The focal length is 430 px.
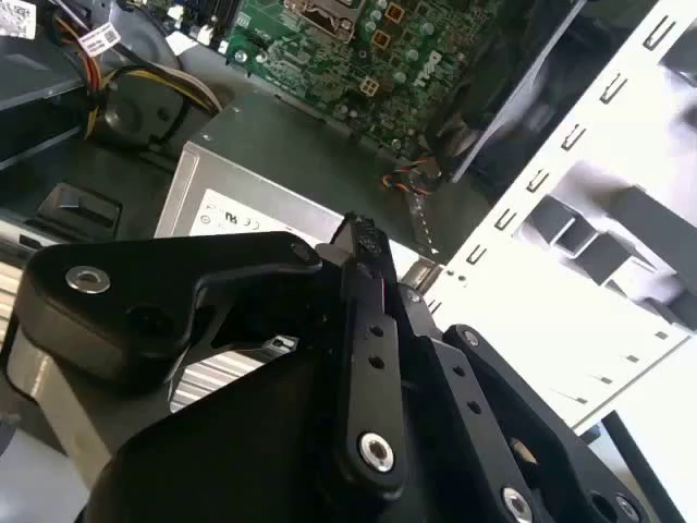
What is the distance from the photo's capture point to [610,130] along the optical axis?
0.344 metres

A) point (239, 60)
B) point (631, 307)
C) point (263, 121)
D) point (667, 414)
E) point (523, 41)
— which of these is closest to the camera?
point (523, 41)

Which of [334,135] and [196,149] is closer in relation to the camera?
[196,149]

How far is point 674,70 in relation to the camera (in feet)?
1.037

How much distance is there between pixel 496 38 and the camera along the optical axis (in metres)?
0.246

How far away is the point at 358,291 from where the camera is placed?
0.360ft

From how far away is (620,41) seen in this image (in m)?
0.165

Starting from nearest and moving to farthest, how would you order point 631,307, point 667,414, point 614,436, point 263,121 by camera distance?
point 263,121 < point 631,307 < point 614,436 < point 667,414

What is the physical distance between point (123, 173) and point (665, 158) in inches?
17.25

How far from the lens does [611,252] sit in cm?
37.9

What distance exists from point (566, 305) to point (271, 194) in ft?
1.176

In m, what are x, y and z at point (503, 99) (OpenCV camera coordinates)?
(0.071, -0.073, 0.195)

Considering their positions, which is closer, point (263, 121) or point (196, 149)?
point (196, 149)

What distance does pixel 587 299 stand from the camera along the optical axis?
43.8 cm

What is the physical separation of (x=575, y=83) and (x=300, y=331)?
0.524 feet

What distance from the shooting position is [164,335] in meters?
0.068

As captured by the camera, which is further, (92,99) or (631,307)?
(631,307)

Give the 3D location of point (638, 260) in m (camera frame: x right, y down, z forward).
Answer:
(0.249, 0.000, 0.365)

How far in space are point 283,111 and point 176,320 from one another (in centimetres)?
27.1

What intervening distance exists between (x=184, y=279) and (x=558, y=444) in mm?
80

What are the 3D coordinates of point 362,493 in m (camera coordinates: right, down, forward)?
(0.002, 0.031, 0.057)

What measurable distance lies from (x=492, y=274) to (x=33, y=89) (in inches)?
15.07

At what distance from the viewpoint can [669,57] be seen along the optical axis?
31.4cm
